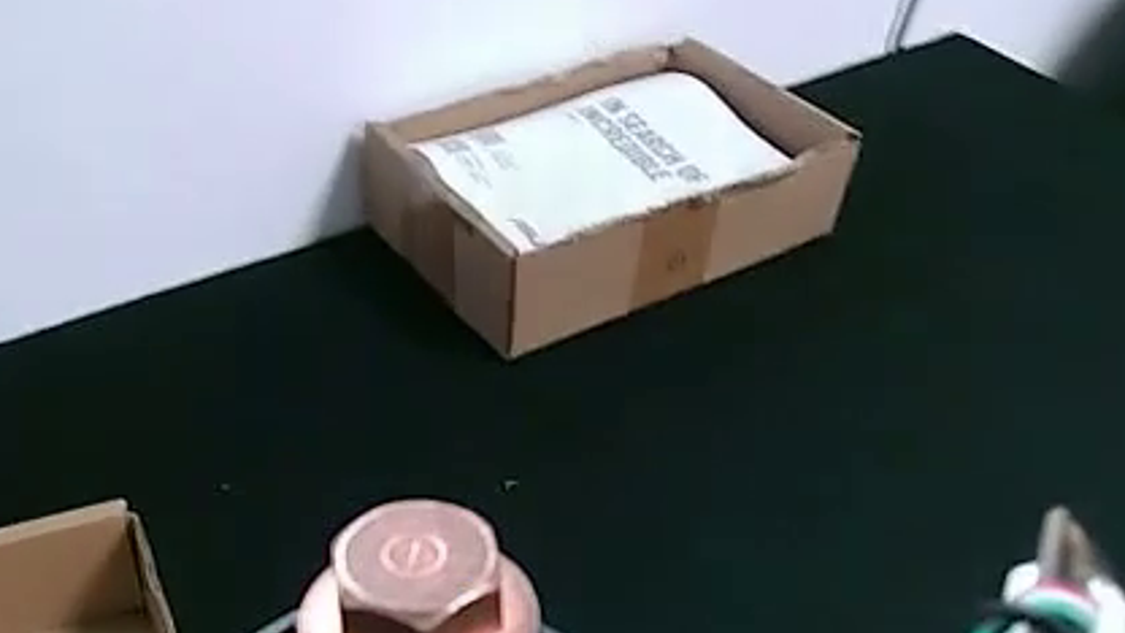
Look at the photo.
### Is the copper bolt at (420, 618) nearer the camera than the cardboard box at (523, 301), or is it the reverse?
the copper bolt

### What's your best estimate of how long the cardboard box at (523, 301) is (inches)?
8.1 in

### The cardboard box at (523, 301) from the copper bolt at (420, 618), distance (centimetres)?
37.5 cm

